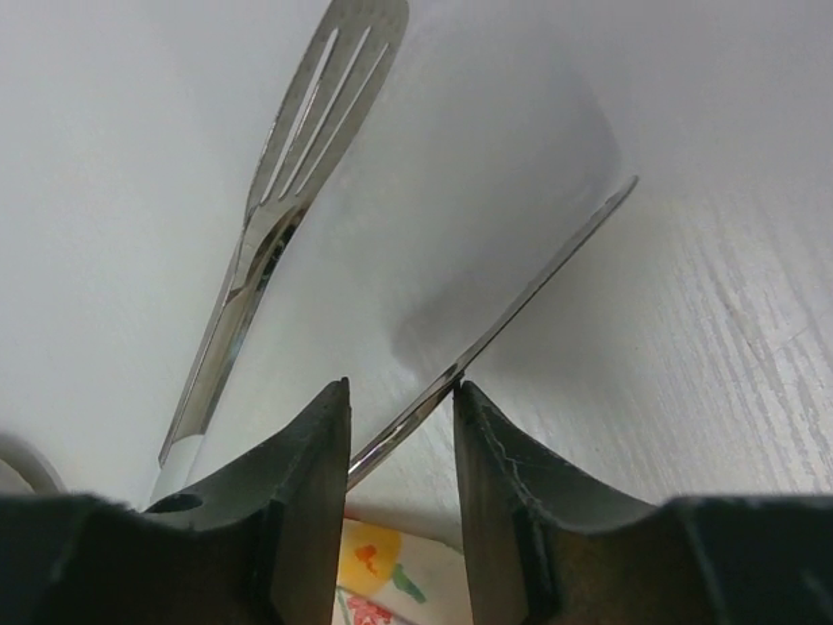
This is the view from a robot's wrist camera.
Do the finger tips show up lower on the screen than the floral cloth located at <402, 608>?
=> No.
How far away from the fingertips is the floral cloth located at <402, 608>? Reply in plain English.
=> 0.065 metres in a straight line.
